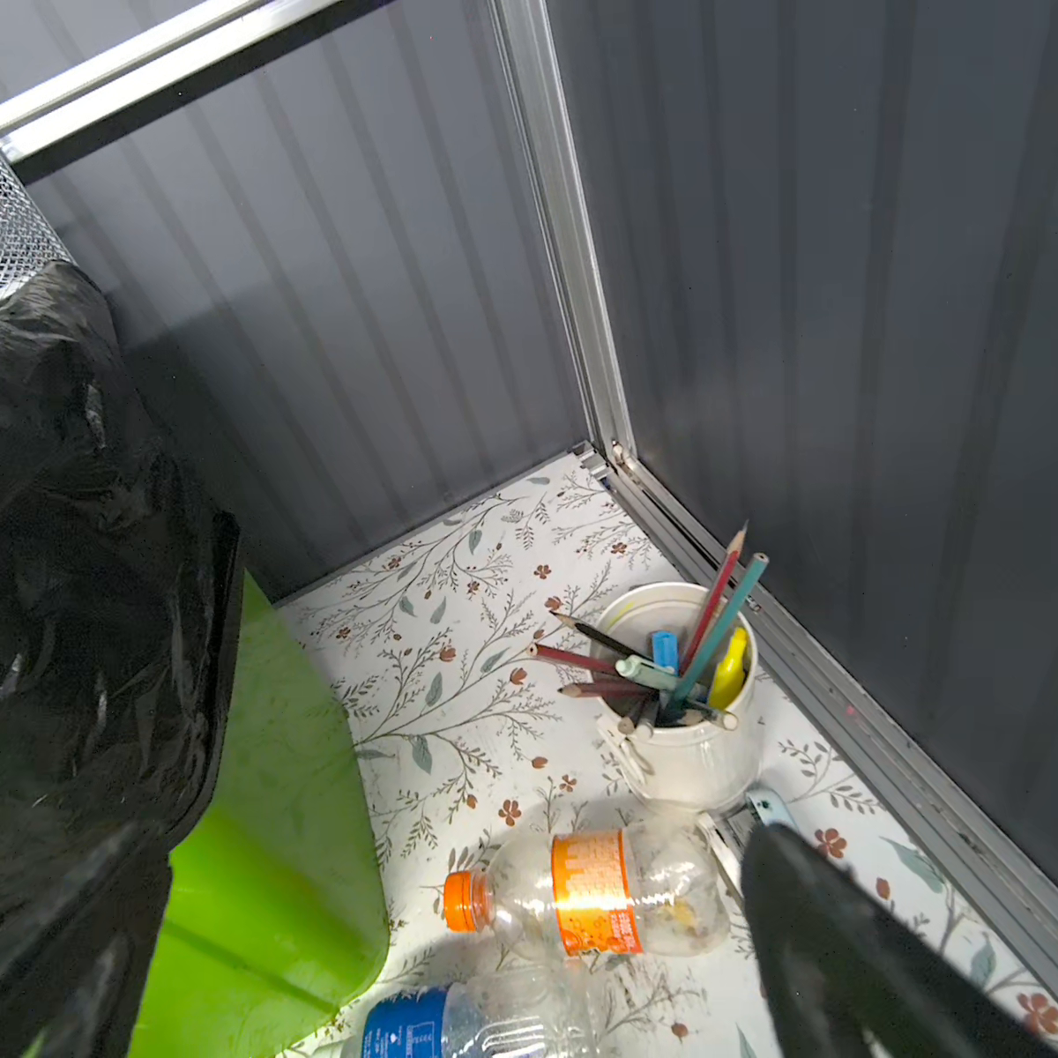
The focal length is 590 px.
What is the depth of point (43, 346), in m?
0.221
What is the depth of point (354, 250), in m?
0.533
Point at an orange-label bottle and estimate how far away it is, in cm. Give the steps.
Pixel: (589, 857)
Opposite edges: (555, 902), (628, 889)
Size in the image = sqrt((628 - 555)^2 + (902 - 889)^2) = 74 px
True size: about 4.0 cm
Depth = focal length * true size / size in the image = 590 * 4.0 / 74 = 31.9 cm
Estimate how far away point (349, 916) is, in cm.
35.4
